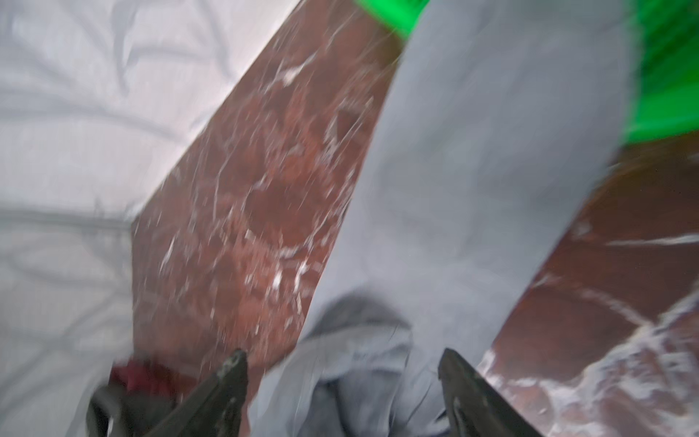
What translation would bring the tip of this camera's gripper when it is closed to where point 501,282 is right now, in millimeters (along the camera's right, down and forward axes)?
(132, -3, 104)

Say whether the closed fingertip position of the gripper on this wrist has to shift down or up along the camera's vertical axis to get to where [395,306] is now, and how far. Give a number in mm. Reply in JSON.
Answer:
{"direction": "down", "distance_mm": 28}

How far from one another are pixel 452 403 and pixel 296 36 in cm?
46.3

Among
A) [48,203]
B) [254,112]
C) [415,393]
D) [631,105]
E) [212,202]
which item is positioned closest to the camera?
[631,105]

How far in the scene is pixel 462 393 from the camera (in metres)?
0.08

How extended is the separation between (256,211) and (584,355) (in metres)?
0.39

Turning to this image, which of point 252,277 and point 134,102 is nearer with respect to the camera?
point 252,277

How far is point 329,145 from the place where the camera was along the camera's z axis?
32.4 cm

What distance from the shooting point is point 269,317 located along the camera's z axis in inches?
13.66

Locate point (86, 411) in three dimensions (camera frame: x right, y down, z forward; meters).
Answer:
(-0.586, 0.413, 0.566)

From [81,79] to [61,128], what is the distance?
12.7 centimetres

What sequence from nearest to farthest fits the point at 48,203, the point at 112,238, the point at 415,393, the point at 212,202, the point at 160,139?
the point at 415,393
the point at 212,202
the point at 160,139
the point at 48,203
the point at 112,238

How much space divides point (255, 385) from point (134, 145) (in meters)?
0.56

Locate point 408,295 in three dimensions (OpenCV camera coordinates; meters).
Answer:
(0.064, 0.066, 0.233)

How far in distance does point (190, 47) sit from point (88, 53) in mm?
152

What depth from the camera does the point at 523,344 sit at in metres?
0.19

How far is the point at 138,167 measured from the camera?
614 mm

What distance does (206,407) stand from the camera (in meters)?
0.07

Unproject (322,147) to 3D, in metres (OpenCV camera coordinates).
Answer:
(-0.025, -0.092, 0.331)

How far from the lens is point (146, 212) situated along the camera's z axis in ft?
2.20

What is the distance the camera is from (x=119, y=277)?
71.8cm

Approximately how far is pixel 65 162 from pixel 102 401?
0.48 m

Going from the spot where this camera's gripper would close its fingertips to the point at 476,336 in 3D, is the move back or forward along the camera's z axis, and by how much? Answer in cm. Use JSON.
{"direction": "forward", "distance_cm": 11.0}

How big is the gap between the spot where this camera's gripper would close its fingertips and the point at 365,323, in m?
0.17

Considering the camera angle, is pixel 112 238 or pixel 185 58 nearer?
pixel 185 58

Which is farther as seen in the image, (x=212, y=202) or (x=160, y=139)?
(x=160, y=139)

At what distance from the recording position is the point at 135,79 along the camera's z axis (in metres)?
0.45
